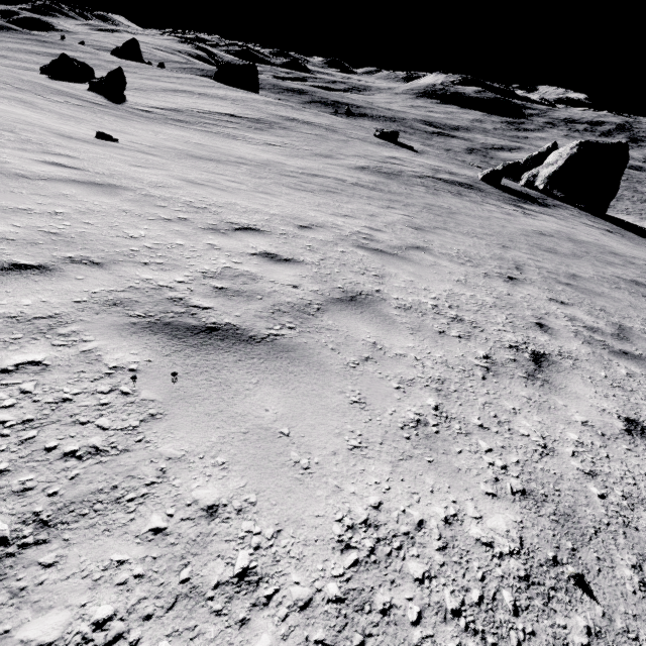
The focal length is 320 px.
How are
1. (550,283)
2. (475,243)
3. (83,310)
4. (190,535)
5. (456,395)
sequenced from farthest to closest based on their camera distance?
(475,243)
(550,283)
(456,395)
(83,310)
(190,535)

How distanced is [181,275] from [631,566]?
11.6ft

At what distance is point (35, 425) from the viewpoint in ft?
4.30

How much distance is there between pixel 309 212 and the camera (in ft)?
23.6

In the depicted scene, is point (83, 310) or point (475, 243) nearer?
point (83, 310)

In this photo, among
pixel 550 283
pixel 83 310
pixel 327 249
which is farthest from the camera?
pixel 550 283

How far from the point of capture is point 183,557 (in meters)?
1.08

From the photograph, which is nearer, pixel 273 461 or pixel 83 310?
pixel 273 461

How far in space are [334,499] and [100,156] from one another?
26.9 feet

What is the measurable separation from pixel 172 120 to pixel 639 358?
88.2ft

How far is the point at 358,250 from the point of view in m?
5.45

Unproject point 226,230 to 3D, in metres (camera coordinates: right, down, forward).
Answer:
(-1.32, -1.26, 4.41)

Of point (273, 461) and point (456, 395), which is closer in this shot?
point (273, 461)

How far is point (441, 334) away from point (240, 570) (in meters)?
2.93

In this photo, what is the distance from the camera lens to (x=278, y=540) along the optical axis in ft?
4.01

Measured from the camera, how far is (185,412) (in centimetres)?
160

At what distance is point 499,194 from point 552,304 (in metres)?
23.1

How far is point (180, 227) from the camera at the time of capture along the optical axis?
4008 mm

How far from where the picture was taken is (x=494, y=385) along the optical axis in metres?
2.89

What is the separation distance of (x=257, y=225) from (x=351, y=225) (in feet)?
9.05

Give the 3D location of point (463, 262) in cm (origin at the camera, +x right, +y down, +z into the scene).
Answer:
(313, -133, 717)

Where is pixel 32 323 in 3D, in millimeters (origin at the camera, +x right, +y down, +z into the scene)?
(-1614, 3, 1797)

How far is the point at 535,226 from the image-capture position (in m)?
16.0
